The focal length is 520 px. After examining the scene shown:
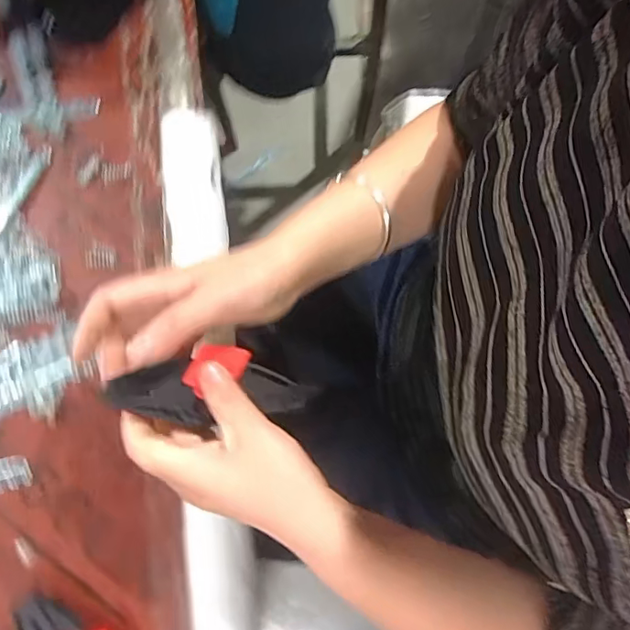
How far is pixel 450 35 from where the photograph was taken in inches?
47.73

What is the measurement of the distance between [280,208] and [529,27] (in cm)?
94.4

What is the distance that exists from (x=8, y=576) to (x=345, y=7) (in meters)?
1.286

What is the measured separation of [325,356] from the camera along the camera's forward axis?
567 millimetres

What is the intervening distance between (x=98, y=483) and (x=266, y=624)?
784mm

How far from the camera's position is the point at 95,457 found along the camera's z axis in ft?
1.321

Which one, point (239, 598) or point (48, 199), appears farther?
point (48, 199)

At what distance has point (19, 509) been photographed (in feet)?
1.301

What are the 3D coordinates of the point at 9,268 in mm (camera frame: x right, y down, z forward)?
(-243, -37, 427)

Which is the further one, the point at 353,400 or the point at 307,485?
the point at 353,400

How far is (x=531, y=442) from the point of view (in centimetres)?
23.3

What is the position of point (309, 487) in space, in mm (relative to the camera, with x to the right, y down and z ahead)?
(-3, 101, 305)

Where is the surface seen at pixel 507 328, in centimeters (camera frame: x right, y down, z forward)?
(10.1, 0.7, 26.6)

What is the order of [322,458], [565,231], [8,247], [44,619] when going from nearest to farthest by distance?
[565,231], [44,619], [8,247], [322,458]

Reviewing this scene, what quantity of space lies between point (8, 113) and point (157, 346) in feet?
0.985

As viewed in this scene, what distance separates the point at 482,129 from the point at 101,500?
381 mm

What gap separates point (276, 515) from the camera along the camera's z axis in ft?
0.974

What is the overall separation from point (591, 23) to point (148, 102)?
36.7 centimetres

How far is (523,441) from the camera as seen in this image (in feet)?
0.780

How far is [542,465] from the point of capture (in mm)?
225

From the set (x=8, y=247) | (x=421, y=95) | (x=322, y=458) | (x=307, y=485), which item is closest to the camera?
(x=307, y=485)

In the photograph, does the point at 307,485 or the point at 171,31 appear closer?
the point at 307,485

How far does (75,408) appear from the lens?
0.409 meters
